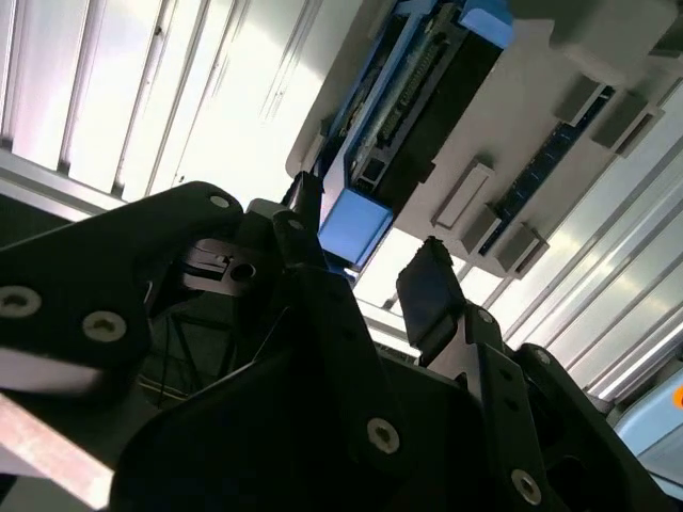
The depth of pixel (483, 201) is 319 mm.
The depth of pixel (587, 335) is 396 mm.
The depth of pixel (118, 45) is 269 mm.
The depth of pixel (404, 347) is 397 mm.
The depth of pixel (147, 141) is 300 mm.
The depth of pixel (147, 252) is 79 mm.
